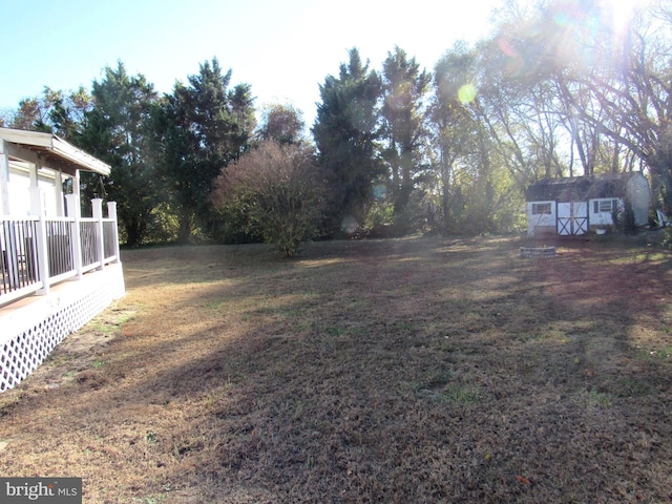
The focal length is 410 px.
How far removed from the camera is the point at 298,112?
26.1 metres

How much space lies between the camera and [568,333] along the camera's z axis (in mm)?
4656

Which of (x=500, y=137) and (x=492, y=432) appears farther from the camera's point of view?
(x=500, y=137)

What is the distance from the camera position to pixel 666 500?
2.00 metres

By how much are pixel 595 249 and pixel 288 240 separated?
11.0m

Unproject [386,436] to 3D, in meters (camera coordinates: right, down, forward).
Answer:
(0.33, 1.19, 2.66)

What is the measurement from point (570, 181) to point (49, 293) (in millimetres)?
23881

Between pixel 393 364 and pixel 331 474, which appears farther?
pixel 393 364

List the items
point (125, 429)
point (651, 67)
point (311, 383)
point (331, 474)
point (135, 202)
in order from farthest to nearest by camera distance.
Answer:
point (135, 202) > point (651, 67) > point (311, 383) > point (125, 429) > point (331, 474)

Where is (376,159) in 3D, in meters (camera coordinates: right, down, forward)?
(2.20, -5.05, 22.33)

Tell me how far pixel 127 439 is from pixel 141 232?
2390 centimetres

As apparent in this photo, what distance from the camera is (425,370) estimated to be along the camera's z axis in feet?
12.2

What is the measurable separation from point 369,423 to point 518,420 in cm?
101

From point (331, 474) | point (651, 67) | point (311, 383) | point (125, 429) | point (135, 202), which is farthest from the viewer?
point (135, 202)

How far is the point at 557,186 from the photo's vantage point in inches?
872

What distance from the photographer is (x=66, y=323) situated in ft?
16.7

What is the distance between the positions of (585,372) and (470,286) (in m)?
4.45

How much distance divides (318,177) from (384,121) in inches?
356

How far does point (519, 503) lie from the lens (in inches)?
79.3

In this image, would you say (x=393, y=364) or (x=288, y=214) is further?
(x=288, y=214)

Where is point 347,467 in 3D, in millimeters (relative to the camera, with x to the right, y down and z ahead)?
(63, 1242, 2365)

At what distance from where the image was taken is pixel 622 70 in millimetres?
12031

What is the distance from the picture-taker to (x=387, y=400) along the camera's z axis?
10.4ft
